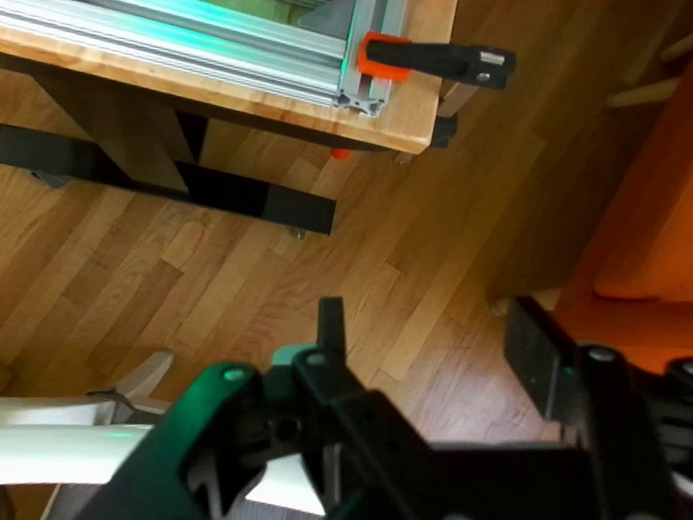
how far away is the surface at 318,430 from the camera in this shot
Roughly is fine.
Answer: 0.11 m
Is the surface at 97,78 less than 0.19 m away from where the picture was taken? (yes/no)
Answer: no
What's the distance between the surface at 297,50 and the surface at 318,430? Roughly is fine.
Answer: 0.33 m
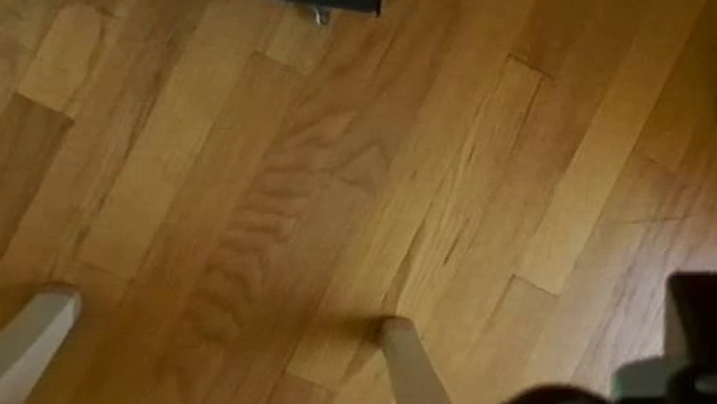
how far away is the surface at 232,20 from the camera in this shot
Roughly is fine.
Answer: 1.04 m
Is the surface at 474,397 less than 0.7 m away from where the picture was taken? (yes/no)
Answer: no
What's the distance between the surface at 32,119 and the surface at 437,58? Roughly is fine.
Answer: 0.39 m
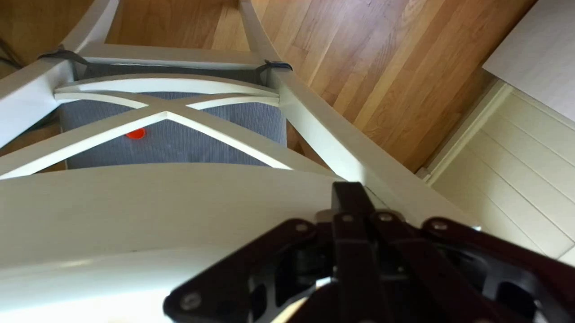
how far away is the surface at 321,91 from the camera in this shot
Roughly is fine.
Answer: 1.14 m
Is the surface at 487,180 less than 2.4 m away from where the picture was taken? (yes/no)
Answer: yes
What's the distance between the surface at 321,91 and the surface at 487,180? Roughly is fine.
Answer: 0.70 m
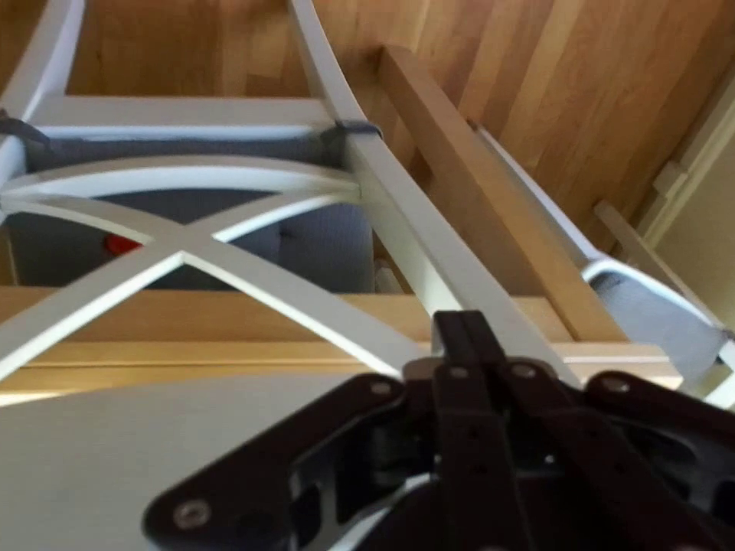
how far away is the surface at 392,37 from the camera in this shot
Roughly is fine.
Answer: 0.98 m
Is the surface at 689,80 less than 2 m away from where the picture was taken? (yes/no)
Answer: yes
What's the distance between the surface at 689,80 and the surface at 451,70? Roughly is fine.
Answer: 0.54 m
